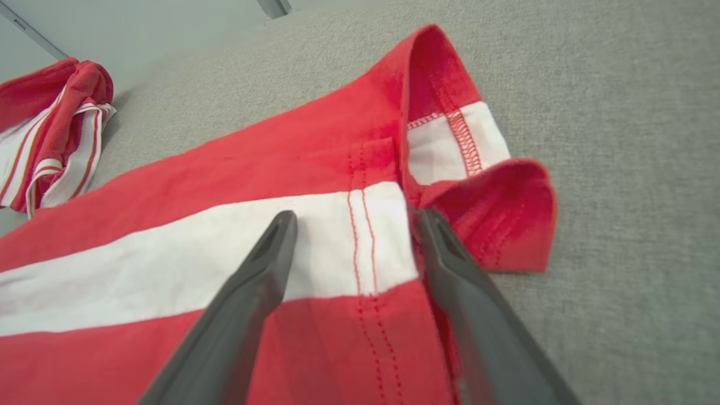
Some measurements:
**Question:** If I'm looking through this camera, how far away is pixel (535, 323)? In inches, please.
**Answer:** 3.4in

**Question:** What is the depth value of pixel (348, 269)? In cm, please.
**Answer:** 10.4cm

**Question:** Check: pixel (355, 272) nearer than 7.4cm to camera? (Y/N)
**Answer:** N

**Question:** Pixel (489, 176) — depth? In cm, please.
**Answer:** 10.3cm

